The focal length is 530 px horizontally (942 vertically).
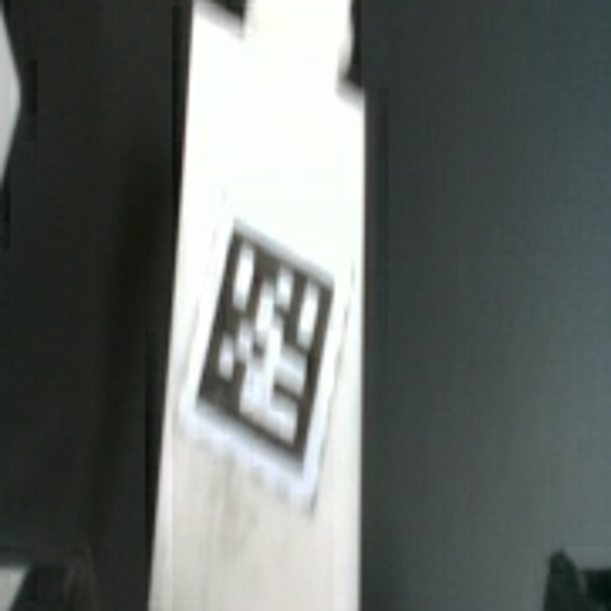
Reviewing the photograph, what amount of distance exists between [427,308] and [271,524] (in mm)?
64

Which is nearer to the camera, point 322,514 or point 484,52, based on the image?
point 322,514

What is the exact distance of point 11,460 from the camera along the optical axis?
121mm

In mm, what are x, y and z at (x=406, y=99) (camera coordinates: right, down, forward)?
(27, -31, 146)

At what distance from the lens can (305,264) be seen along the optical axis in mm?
96

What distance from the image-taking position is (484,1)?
0.505 ft

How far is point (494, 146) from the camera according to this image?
0.15 m

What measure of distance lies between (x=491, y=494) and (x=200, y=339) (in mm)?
74

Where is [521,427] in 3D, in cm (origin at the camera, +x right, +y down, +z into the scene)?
(5.2, 1.7, 13.1)

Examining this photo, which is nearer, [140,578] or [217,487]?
[217,487]

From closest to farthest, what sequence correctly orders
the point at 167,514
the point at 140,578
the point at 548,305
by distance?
1. the point at 167,514
2. the point at 140,578
3. the point at 548,305

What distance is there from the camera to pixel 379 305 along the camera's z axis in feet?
0.44

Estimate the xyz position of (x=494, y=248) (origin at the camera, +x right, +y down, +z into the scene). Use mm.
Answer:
(49, -8, 140)

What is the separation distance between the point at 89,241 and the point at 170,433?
0.192ft

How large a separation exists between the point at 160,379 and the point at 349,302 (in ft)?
0.18

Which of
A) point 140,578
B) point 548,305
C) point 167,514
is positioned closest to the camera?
point 167,514

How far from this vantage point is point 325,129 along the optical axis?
0.10m

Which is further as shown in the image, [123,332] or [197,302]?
[123,332]

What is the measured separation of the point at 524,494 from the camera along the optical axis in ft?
0.42

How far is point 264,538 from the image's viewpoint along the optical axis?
85 millimetres

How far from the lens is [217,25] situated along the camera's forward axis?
10.6 cm

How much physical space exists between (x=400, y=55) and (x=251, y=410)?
0.08 metres

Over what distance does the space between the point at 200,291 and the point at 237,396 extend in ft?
0.04
